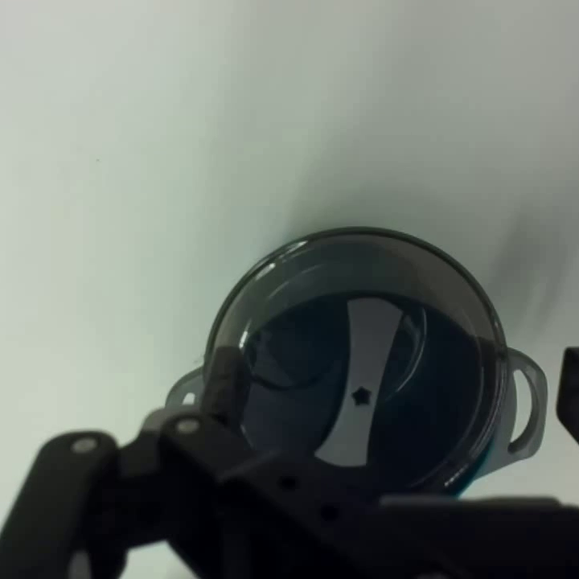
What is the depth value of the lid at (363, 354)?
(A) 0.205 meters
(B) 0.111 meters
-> A
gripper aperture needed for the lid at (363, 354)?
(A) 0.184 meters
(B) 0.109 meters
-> B
